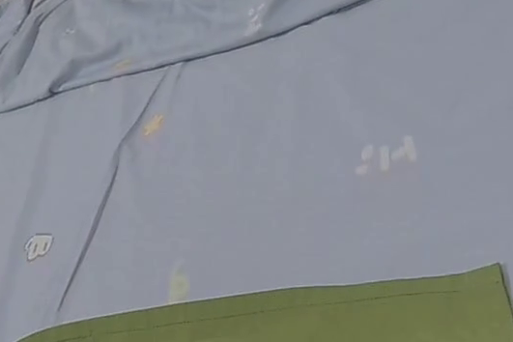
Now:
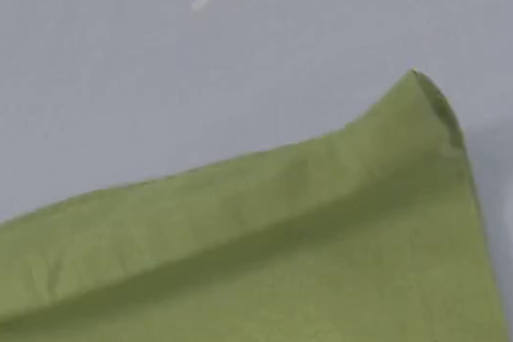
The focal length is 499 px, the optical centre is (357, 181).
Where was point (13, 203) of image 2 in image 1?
[216, 284]
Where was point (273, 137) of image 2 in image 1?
[415, 273]
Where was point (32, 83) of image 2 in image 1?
[221, 198]
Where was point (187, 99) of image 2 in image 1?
[356, 239]
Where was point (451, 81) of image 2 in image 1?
out of view
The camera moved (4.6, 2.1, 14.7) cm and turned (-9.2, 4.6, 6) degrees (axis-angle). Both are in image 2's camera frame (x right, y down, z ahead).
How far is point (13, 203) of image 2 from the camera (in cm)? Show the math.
Same point in image 1: (216, 284)
Lens distortion: too large to triangulate
Estimated depth ≈ 23.1 cm
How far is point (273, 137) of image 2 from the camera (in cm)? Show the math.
Same point in image 1: (415, 273)
Lens distortion: small
Without the rotation = (415, 273) rotated by (9.2, -4.6, -6) degrees = (379, 187)
Parallax in x = 379 - 273 = 106 px
Pixels from centre = 379 - 357 = 22 px
Depth = (focal length × move right - pixels from centre × move ahead) / parallax = (499 × 4.6 - 22 × 14.7) / 106 = (2295.4 - 323.4) / 106 = 1972 / 106 = 18.6 cm
